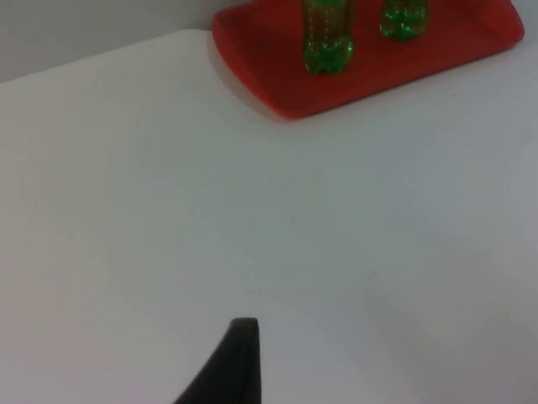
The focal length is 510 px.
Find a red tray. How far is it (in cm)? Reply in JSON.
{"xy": [258, 34], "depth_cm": 71.4}
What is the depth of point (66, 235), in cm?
51.5
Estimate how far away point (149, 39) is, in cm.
72.5
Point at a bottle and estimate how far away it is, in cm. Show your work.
Location: (328, 18)
Opposite edges: (303, 37), (351, 37)
Size in the image = 351 − 303 = 48 px
Physical size ≈ 5.8 cm
Distance = focal length × physical size ÷ size in the image = 510 × 5.8 ÷ 48 = 61.6 cm
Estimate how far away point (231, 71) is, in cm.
67.4
